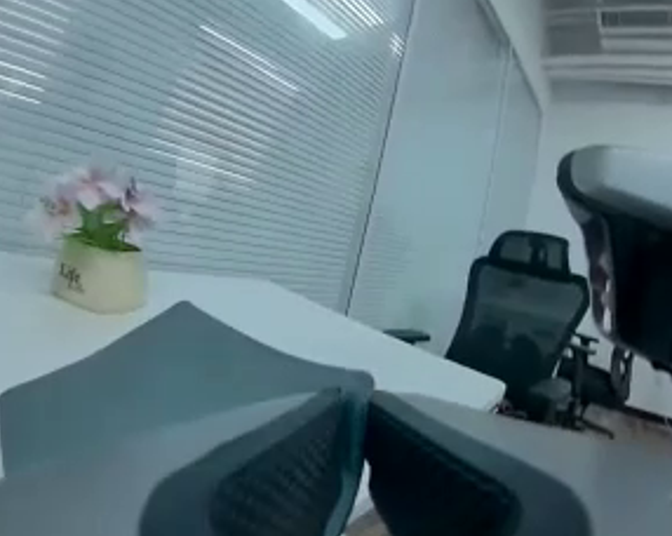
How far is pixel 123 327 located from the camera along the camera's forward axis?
385 mm

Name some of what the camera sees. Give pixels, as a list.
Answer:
- grey cover [172, 360]

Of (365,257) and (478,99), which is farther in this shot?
(478,99)

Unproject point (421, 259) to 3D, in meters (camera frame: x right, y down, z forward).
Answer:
(0.360, -0.031, 1.468)

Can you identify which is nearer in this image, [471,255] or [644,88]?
[471,255]

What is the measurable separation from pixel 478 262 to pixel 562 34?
2668 mm

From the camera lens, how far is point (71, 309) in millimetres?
379

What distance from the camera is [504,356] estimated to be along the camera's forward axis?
1.259 metres

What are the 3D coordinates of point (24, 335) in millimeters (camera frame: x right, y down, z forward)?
(-303, 75, 288)

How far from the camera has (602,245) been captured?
0.168 metres

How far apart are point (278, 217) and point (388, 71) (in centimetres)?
63.3

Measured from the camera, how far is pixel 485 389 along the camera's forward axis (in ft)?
1.578

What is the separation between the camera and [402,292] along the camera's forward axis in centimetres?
141.8

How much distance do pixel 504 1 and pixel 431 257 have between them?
1.603 meters

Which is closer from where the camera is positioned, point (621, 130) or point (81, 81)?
point (81, 81)

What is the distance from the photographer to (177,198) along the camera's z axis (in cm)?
68.9

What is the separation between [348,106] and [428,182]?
54.9 cm

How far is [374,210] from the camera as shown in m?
1.159
